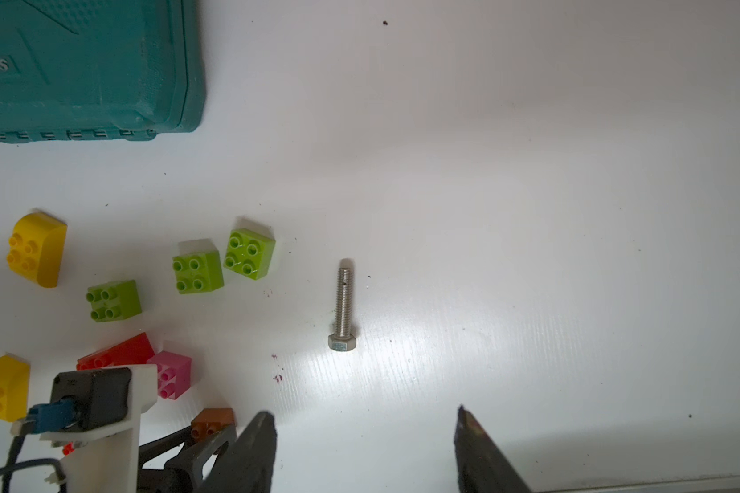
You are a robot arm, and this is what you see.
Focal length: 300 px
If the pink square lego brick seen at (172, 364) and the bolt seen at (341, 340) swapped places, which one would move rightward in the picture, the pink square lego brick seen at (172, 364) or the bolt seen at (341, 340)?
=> The pink square lego brick
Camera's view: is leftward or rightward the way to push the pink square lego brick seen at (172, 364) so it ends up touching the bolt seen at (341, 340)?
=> Rightward
